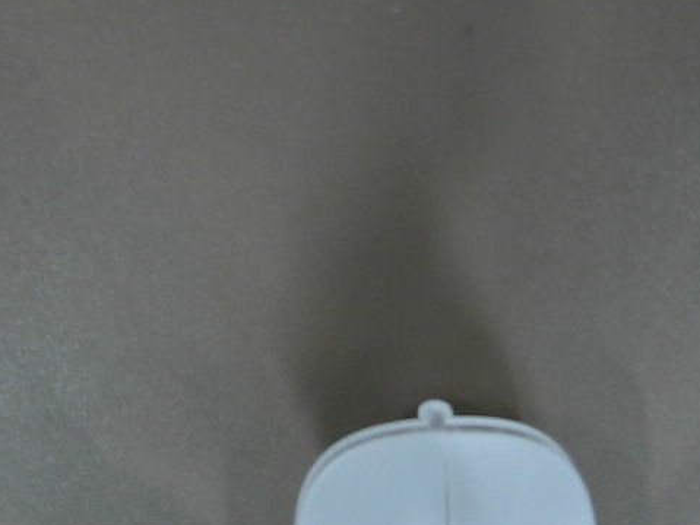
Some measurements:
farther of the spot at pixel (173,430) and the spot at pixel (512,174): The spot at pixel (173,430).
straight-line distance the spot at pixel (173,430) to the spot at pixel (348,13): 8.3 cm.
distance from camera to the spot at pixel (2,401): 13.0 cm.
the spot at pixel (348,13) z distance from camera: 9.8 cm.
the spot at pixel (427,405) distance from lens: 12.7 cm.
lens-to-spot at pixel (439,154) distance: 10.7 cm.
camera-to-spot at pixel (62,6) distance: 9.8 cm.
